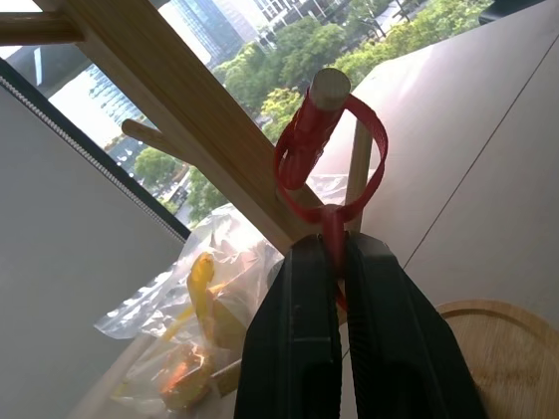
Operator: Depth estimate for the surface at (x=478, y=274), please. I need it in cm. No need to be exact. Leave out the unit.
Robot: 25
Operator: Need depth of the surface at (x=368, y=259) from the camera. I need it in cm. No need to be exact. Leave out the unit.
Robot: 8
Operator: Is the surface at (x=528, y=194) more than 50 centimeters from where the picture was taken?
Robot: no
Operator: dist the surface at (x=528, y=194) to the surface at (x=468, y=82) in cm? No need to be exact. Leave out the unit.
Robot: 25
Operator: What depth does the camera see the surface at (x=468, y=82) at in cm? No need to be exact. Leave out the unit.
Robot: 47
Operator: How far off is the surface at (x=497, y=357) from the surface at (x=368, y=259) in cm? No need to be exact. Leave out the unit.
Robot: 16
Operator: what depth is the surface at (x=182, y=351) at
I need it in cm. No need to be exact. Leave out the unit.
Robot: 40
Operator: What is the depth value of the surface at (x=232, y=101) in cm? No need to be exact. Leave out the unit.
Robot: 15
